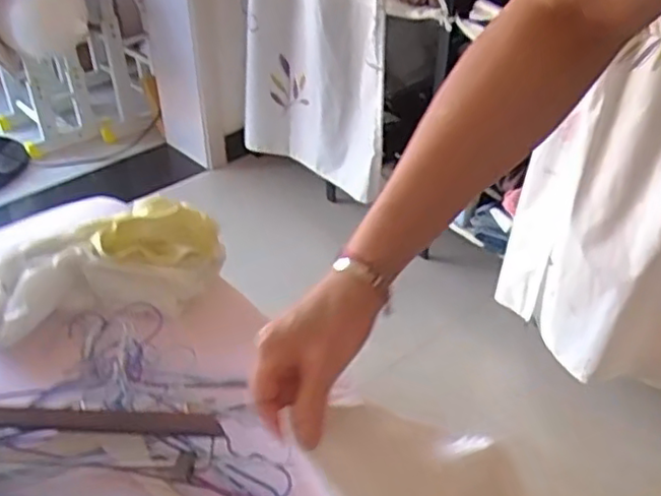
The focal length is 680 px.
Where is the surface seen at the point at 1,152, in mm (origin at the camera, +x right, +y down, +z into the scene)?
(-1037, -299, 2130)

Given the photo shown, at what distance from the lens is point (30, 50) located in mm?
1905

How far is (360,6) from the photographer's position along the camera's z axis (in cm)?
161.8

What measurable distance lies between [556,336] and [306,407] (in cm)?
97.8

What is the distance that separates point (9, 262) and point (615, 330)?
988 mm

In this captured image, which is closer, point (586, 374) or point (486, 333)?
point (586, 374)

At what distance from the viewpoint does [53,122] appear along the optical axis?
7.077ft

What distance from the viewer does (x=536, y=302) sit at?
4.430 ft

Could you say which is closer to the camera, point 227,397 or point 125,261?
point 227,397

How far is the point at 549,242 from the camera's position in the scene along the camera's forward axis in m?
1.260

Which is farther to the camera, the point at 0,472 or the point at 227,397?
the point at 227,397

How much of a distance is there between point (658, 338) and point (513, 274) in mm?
298

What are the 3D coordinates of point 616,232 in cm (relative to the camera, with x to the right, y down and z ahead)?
(47.2, -2.6, 114.1)

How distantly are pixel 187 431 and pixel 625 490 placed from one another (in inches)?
38.90

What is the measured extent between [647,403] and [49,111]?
183.9 cm

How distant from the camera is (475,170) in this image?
453mm

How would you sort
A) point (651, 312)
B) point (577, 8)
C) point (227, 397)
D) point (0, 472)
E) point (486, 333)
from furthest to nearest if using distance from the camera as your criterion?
1. point (486, 333)
2. point (651, 312)
3. point (227, 397)
4. point (0, 472)
5. point (577, 8)

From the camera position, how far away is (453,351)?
1.548 metres

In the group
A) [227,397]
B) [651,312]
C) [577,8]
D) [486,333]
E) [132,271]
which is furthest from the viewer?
[486,333]

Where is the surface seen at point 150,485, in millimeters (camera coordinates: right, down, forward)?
(-179, 236, 671)

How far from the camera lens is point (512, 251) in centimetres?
139.4

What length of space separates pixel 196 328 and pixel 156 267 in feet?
0.488

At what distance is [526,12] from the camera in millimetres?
420
